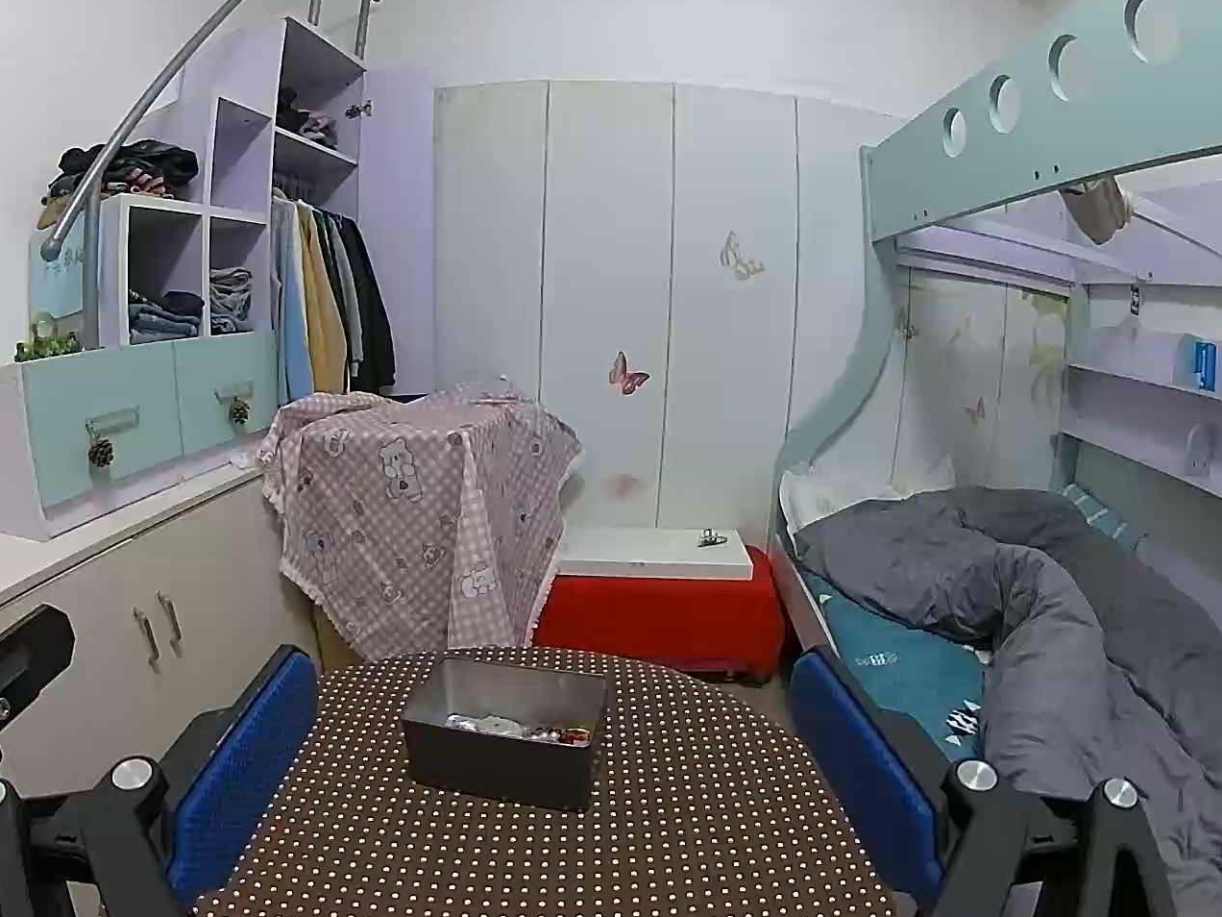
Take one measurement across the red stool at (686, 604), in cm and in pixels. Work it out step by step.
Actual span ~ 65.6 cm
Edge pixels: (552, 586), (782, 618)
Span in the image = sqrt((782 - 552)**2 + (618 - 586)**2) = 232 px
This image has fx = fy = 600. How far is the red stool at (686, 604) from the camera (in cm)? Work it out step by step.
Distance = focal length * actual span / span in the image = 600 * 65.6 / 232 = 169.7 cm
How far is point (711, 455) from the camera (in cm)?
182.7
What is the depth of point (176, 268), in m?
1.05
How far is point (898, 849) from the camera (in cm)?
6.4
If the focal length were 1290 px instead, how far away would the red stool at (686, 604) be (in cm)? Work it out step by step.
Distance = focal length * actual span / span in the image = 1290 * 65.6 / 232 = 364.8 cm
